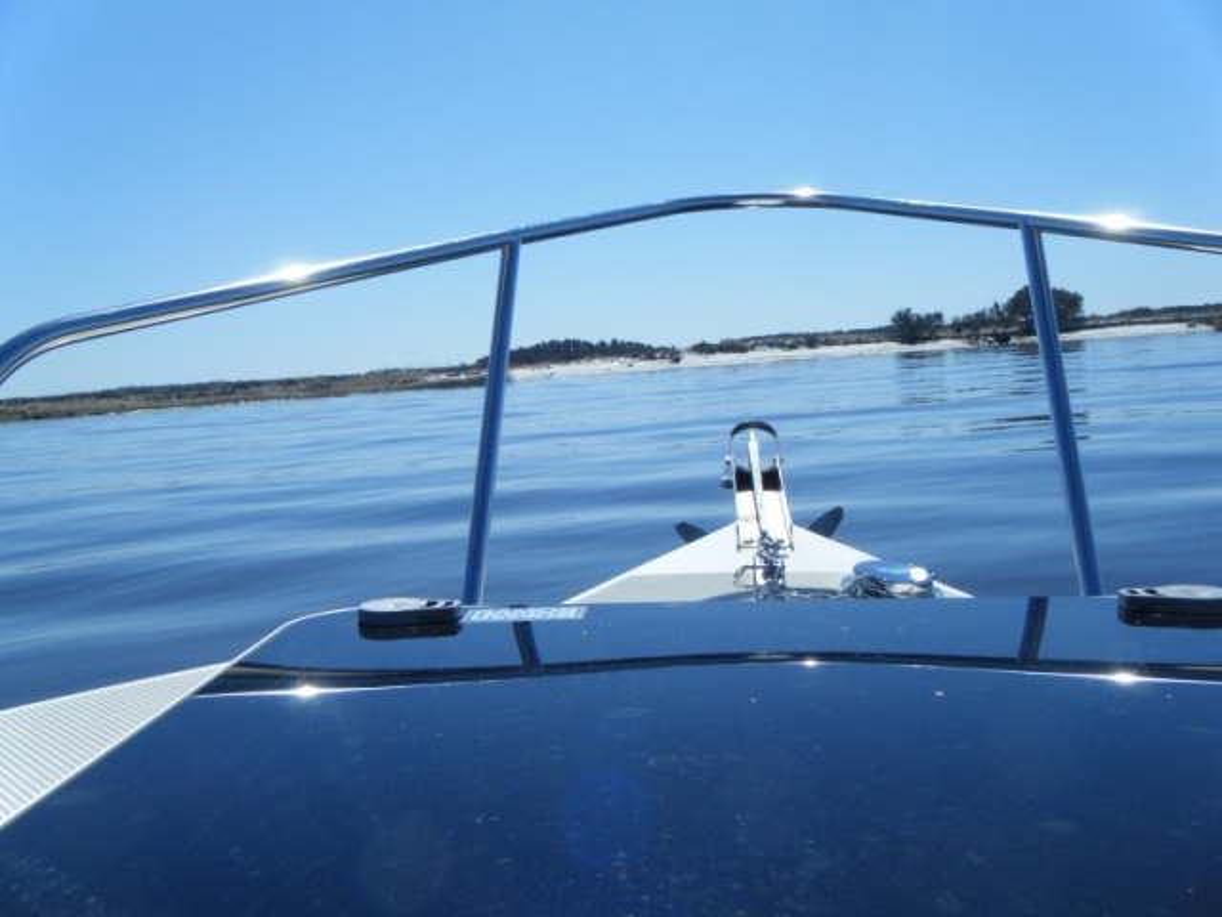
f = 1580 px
check: width of the chrome tubing at (1062, 415) < 0.048 m? Yes or no?
Yes.
